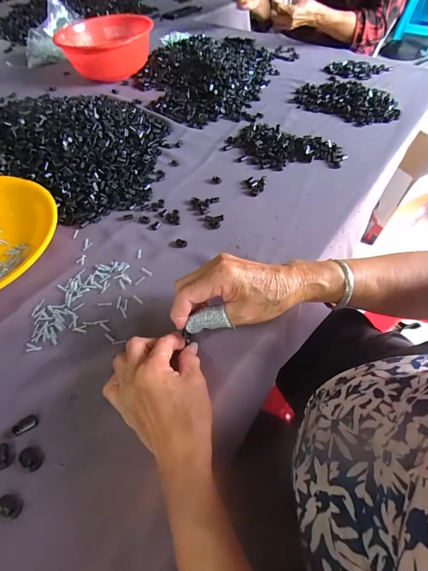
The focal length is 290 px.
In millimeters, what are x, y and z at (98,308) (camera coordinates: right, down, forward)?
(-142, 28, 358)

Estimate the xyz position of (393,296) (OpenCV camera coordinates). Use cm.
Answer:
(18.4, 1.1, 29.9)

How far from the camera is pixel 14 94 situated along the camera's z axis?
0.687 meters

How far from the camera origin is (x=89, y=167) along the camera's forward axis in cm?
46.9

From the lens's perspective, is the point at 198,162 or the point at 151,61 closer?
the point at 198,162

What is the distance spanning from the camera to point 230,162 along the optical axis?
0.535m

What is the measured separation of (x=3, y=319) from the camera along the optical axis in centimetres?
35.0

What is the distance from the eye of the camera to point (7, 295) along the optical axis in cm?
37.2

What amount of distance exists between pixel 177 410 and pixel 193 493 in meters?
0.059

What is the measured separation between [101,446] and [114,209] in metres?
0.330

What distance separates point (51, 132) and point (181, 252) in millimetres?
296

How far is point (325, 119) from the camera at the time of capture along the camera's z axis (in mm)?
624

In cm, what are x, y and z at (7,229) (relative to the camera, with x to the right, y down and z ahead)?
(-29.9, -8.1, 42.3)

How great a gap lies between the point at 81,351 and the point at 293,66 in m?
0.891

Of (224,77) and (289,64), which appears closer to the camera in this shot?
(224,77)

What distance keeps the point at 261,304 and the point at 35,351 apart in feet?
0.833

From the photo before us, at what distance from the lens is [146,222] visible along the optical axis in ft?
1.450

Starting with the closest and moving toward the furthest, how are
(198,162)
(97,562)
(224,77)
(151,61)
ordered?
(97,562), (198,162), (224,77), (151,61)

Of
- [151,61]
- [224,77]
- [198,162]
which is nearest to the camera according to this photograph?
[198,162]

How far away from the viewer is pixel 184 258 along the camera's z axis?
402 millimetres

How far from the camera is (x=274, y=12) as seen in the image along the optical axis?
0.789 metres

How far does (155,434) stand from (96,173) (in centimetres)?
40.6

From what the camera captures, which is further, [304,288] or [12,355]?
[12,355]
